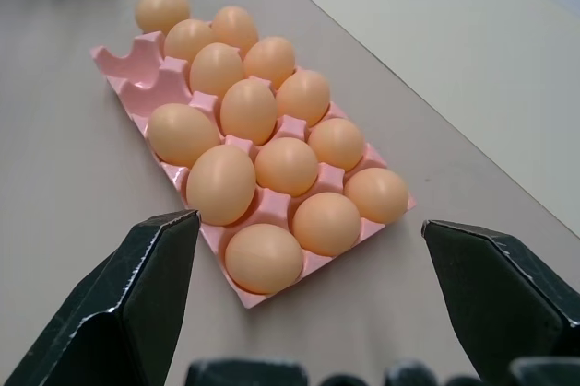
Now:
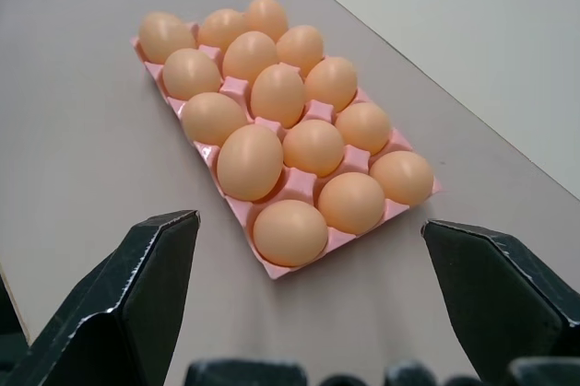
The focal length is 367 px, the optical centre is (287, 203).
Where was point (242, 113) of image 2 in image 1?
[213, 130]
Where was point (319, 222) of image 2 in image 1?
[293, 246]
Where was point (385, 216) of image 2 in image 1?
[361, 237]
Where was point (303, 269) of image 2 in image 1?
[279, 294]
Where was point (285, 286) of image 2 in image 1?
[259, 313]
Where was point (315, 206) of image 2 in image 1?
[289, 229]
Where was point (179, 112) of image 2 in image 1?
[144, 132]
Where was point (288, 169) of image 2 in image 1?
[261, 190]
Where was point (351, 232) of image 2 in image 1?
[327, 254]
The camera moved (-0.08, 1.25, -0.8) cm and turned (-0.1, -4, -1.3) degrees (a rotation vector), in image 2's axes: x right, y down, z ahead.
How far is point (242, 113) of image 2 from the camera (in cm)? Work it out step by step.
Match in image 1: (213, 130)
Lens distortion: small
Corrected for the turn = (213, 130) rotated by (0.1, 4, 1.3) degrees = (241, 129)
Shift in y = 129 − 113 = 16 px
Pixels from centre = 129 − 203 = -74 px
Depth = (focal length × move down − pixels from centre × move ahead) ÷ shift = (367 × 1.25 − (-74) × (-0.8)) ÷ 16 = (458.75 − 59.2) ÷ 16 = 399.55 ÷ 16 = 25.0 cm
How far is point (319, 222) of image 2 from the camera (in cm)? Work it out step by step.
Match in image 1: (293, 246)
Lens distortion: small
Corrected for the turn = (293, 246) rotated by (0.1, 4, 1.3) degrees = (318, 246)
Shift in y = 246 − 222 = 24 px
Pixels from centre = 246 − 203 = 43 px
Depth = (focal length × move down − pixels from centre × move ahead) ÷ shift = (367 × 1.25 − 43 × (-0.8)) ÷ 24 = (458.75 − (-34.4)) ÷ 24 = 493.15 ÷ 24 = 20.5 cm
